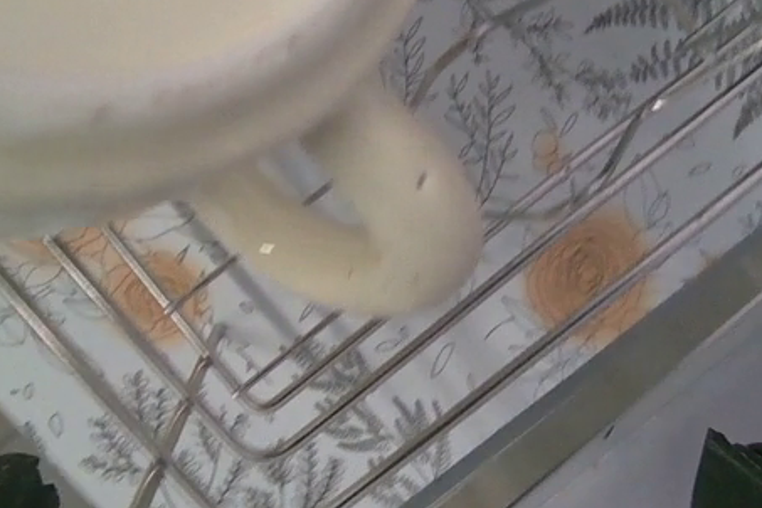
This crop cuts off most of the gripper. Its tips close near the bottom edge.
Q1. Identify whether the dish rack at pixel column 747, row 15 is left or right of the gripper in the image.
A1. Right for the dish rack at pixel column 747, row 15.

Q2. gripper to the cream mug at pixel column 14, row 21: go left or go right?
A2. Confirmed: left.

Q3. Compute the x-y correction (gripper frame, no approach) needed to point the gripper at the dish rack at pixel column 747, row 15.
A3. Move the gripper 12.2cm right and 3.3cm up.

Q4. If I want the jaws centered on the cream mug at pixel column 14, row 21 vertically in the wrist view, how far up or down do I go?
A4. 6.1cm up in the tool frame.

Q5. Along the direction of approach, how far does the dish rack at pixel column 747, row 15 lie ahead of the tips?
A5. Approximately 19.0cm.

